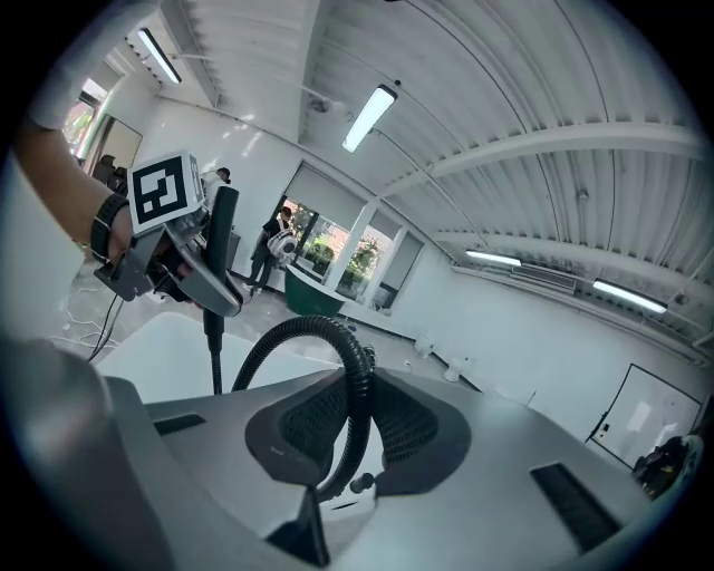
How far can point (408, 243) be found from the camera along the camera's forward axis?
159.27 inches

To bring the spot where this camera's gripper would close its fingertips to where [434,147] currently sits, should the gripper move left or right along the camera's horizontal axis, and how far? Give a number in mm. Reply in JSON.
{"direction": "right", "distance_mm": 874}

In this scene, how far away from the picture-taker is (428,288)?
176.09 inches

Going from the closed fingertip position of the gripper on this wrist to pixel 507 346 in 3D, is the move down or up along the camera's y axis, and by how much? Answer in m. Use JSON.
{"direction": "down", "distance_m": 1.152}

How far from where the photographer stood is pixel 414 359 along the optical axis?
3401 millimetres

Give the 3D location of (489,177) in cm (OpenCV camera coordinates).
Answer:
(151.6, -132.3, 149.9)

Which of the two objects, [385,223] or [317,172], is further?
[385,223]

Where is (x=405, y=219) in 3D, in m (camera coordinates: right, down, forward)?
(1.020, -1.625, 3.683)

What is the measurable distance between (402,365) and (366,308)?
61.44 inches

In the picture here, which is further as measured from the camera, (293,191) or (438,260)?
(438,260)

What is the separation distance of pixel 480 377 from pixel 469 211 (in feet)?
11.142

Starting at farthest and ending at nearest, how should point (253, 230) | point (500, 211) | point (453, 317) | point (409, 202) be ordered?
point (453, 317), point (409, 202), point (253, 230), point (500, 211)

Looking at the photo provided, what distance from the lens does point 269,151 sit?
234.3 centimetres

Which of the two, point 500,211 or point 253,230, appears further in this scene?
point 253,230

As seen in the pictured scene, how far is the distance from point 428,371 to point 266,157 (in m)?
5.166

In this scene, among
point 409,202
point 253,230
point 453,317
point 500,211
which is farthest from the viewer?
point 453,317

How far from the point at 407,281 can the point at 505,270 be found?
2.342m

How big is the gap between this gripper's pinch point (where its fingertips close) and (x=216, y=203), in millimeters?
201

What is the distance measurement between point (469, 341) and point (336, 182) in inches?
182.32

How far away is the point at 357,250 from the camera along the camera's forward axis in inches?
145.31

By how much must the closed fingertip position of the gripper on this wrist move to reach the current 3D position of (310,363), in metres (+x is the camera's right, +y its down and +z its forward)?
(-0.294, 0.386, 0.820)

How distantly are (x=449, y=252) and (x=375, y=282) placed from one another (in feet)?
7.086

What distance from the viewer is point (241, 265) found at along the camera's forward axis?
2.742 metres

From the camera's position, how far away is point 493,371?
2806mm

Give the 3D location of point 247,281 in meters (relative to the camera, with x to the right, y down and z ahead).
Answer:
(-2.053, -0.131, 2.680)

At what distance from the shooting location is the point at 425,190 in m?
2.496

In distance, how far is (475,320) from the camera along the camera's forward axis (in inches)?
142.14
